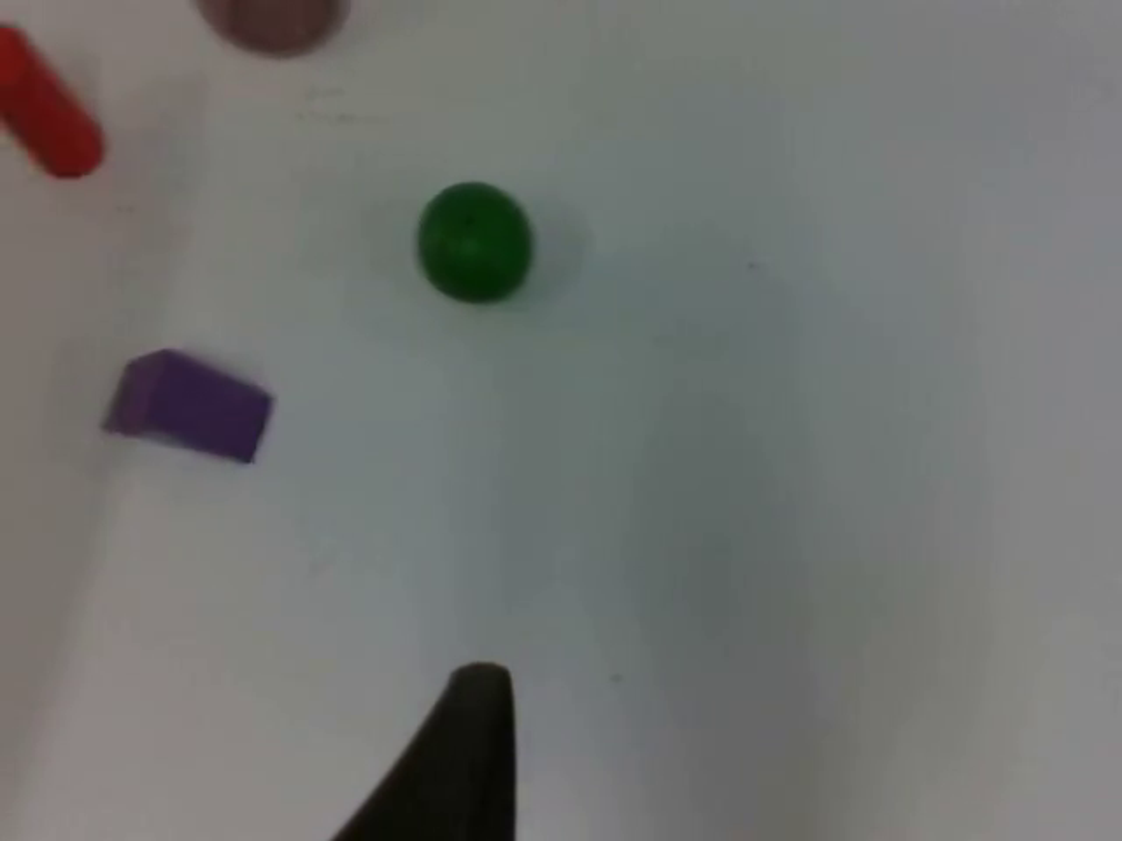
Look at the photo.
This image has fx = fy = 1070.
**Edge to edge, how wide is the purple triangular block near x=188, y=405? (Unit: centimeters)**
3.1 centimeters

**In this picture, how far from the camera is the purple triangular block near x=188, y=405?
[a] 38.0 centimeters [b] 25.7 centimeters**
a

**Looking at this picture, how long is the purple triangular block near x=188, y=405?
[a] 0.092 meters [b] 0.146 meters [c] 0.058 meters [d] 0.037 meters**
c

